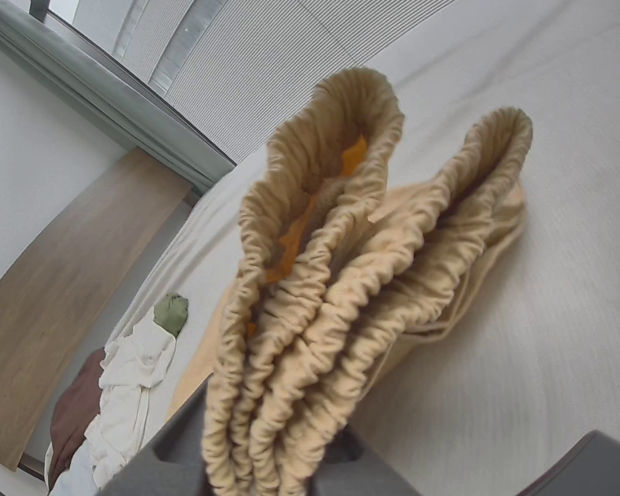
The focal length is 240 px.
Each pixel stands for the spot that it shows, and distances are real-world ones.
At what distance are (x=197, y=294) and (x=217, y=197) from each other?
22.38 inches

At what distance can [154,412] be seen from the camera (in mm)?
224

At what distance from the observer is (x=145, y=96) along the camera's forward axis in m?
0.877

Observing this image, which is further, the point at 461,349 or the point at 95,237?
the point at 95,237

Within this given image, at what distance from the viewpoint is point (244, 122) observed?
1017mm

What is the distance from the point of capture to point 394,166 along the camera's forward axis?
22.2 centimetres

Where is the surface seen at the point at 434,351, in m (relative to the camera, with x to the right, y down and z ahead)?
(0.060, 0.048, 0.109)

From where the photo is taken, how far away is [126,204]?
0.899 metres

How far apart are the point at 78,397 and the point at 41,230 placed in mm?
785

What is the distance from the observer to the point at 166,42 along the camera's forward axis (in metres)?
0.757

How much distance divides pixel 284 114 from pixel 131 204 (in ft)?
2.641

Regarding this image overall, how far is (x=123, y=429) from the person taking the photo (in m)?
0.204

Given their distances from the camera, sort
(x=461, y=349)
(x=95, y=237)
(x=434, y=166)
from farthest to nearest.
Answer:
(x=95, y=237) > (x=434, y=166) > (x=461, y=349)

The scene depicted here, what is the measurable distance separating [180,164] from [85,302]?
0.791 metres

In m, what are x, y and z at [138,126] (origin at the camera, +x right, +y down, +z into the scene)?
(-0.791, -0.594, 0.903)

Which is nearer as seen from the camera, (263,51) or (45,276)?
(45,276)

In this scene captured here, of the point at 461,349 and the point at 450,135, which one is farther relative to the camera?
the point at 450,135

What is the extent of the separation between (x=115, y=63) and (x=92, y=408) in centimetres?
146.3

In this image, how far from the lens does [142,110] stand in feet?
2.816

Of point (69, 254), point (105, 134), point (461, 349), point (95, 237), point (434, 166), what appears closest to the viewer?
point (461, 349)

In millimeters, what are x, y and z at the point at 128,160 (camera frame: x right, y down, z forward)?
(-886, -445, 967)

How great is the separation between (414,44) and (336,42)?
44.8 cm

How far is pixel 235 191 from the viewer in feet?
2.213
